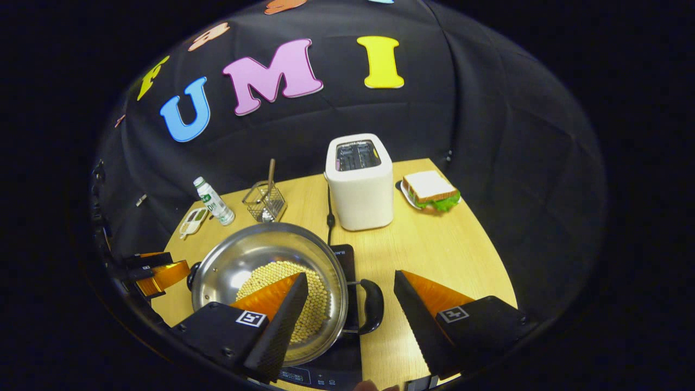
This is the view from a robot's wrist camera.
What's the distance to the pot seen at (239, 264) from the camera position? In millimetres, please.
269 mm
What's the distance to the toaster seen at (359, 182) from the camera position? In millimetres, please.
295 mm
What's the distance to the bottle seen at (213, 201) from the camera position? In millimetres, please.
443 mm
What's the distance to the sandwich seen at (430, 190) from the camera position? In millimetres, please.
374 mm
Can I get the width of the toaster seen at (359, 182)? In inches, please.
4.5 in
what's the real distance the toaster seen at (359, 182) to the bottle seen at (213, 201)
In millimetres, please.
482 mm
